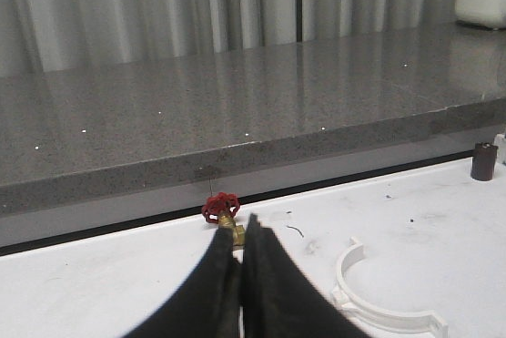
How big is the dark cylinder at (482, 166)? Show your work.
Physical size ≈ 5.5 cm
Opposite edges: (481, 179), (486, 143)
Size in the image = sqrt((486 - 481)^2 + (179 - 143)^2) = 36 px
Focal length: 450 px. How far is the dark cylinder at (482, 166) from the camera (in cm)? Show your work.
Depth = focal length * physical size / size in the image = 450 * 5.5 / 36 = 68.8 cm
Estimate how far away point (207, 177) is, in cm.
62.2
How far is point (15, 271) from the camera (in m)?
0.550
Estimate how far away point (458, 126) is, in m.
0.696
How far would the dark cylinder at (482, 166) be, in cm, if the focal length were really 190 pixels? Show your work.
Depth = focal length * physical size / size in the image = 190 * 5.5 / 36 = 29.0 cm
